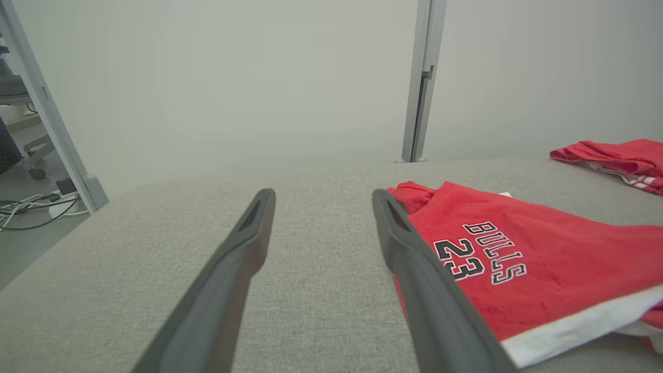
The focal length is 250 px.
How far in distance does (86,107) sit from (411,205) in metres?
0.891

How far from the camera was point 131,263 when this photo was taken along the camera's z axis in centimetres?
26.5

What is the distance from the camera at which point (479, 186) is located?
36.3 centimetres

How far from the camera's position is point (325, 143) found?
74.2 cm

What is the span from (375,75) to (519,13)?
376 mm

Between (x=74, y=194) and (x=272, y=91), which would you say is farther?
(x=74, y=194)

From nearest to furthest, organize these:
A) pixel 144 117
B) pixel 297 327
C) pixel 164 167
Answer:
pixel 297 327
pixel 144 117
pixel 164 167

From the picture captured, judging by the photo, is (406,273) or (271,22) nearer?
(406,273)

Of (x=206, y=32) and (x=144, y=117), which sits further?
(x=144, y=117)

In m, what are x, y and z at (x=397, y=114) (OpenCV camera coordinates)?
(0.187, -0.182, 0.706)

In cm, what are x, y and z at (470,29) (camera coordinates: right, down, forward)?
(34.7, -37.1, 60.8)

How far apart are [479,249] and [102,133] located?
953mm

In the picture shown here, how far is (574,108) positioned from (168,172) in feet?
4.058

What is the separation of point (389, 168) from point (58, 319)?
44.3cm

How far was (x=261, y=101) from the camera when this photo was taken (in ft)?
2.233

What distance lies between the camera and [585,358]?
166mm

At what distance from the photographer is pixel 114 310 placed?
214mm

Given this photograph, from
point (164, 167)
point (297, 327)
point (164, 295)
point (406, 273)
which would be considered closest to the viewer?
point (406, 273)

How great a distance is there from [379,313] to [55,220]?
1.435 meters

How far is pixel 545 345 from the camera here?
156 millimetres

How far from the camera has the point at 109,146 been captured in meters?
0.730

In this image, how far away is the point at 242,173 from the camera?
462 mm

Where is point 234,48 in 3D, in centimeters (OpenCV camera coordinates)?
(-23.7, -32.5, 61.6)
